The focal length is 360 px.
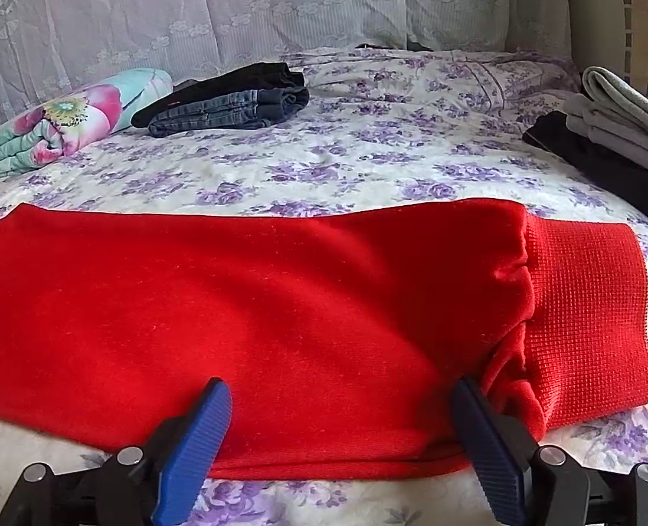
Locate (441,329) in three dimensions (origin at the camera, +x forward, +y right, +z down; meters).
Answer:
(0.120, 0.041, 0.023)

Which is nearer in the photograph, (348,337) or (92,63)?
(348,337)

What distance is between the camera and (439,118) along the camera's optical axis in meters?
0.563

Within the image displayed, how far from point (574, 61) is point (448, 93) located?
1.433ft

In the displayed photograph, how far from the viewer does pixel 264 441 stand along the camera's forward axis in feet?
0.313

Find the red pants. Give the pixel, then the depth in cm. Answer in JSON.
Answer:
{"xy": [246, 324], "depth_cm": 13.5}

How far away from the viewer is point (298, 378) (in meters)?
0.115

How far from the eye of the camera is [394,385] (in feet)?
0.363

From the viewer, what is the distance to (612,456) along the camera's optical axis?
75 mm

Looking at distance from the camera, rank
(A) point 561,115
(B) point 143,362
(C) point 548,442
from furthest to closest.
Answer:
(A) point 561,115, (B) point 143,362, (C) point 548,442

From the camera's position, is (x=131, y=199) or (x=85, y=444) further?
(x=131, y=199)

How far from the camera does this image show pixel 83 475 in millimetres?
62

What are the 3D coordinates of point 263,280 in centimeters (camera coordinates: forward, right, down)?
(15.2, -2.5, 0.7)

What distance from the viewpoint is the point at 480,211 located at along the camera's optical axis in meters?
0.127

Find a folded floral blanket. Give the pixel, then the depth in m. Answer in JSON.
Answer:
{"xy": [64, 130], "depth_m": 0.465}

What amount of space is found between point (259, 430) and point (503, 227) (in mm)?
107

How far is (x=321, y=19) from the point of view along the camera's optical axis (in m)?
0.688

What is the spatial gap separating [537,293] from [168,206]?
0.841 feet

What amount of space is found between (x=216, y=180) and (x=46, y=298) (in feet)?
0.613
